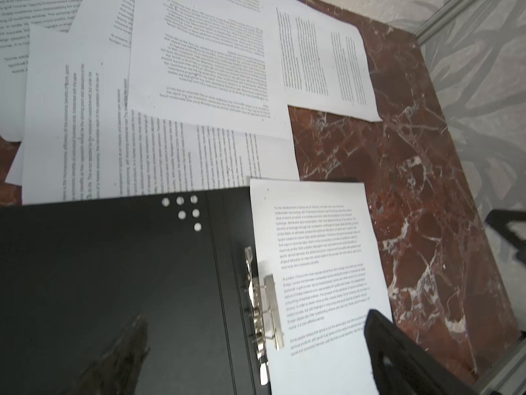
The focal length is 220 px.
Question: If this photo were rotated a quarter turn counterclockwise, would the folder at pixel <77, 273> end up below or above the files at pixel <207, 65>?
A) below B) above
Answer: A) below

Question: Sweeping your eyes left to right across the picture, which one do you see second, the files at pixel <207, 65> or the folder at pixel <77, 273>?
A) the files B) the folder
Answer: A) the files

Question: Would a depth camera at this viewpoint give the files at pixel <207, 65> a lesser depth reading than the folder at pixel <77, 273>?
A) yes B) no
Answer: B) no

